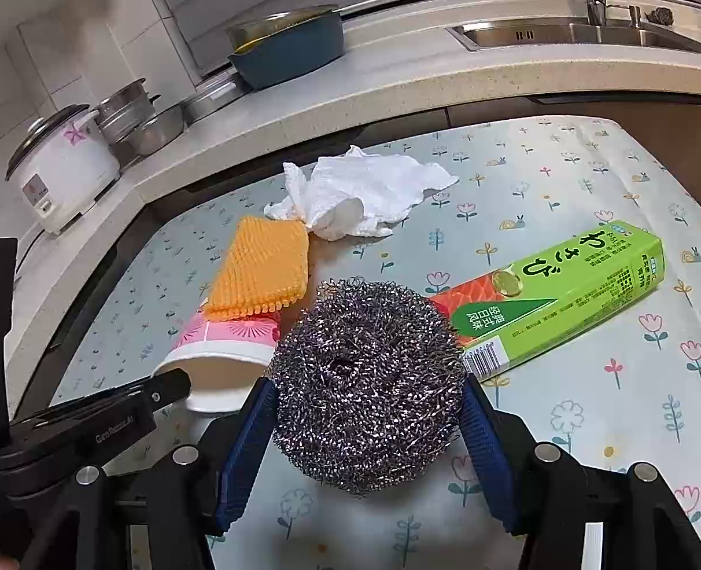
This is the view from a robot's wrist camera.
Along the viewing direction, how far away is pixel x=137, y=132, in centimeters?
66.0 centimeters
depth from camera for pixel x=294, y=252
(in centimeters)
25.0 centimeters
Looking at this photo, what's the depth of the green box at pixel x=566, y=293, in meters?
0.152 meters
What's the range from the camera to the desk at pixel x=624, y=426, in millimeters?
118 millimeters
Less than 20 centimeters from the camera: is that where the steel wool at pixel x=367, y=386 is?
yes
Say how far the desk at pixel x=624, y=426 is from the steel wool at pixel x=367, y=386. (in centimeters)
12.4 centimeters
